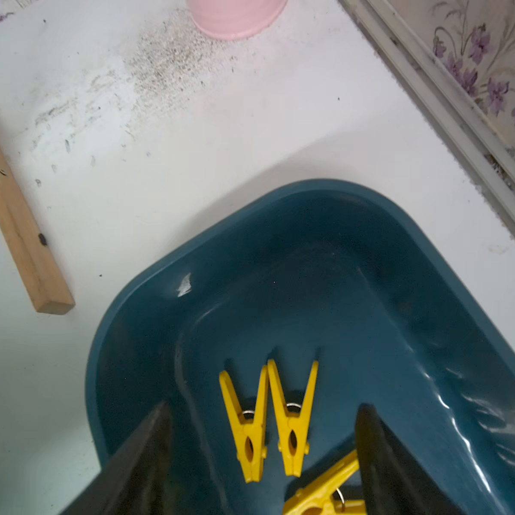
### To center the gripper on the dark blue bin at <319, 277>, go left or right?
right

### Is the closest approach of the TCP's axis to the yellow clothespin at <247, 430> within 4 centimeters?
no

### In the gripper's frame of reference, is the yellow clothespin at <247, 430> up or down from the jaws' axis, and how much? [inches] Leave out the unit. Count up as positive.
-2.7

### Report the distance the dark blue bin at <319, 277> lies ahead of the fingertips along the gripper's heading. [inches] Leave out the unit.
3.9

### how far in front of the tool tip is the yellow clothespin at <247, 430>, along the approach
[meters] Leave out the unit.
0.043

